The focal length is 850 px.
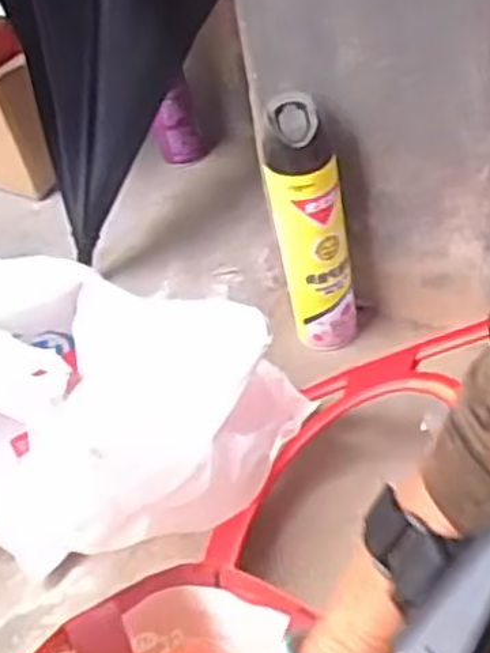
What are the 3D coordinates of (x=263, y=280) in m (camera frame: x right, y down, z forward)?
(0.023, -0.054, 0.999)

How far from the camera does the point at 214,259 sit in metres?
1.06

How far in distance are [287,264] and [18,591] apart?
0.38m

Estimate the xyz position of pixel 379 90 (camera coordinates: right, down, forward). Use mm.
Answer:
(119, -209, 737)

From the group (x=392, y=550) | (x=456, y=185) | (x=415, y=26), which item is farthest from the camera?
(x=456, y=185)

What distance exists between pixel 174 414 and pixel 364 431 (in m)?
0.21

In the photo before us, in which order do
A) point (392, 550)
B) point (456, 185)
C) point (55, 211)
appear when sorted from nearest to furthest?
1. point (392, 550)
2. point (456, 185)
3. point (55, 211)

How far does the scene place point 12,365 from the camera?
61.5cm

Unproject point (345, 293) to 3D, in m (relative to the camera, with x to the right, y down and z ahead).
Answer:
(0.103, -0.034, 0.860)

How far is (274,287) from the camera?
0.98 meters

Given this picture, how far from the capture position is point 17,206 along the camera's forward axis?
1195 mm

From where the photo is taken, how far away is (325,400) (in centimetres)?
77.9

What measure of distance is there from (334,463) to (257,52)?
15.21 inches

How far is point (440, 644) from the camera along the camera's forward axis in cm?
32.3

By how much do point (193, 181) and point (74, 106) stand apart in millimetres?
268

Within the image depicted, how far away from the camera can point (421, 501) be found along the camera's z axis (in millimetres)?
363

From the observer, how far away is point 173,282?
3.425 feet

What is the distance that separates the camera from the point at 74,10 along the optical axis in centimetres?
82.4

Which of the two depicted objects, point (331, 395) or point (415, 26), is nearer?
point (415, 26)

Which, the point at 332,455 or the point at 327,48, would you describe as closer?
the point at 327,48

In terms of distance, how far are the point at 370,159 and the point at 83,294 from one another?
0.946 feet

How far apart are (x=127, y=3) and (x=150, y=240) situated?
1.121 feet

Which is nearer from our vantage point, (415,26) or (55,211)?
(415,26)
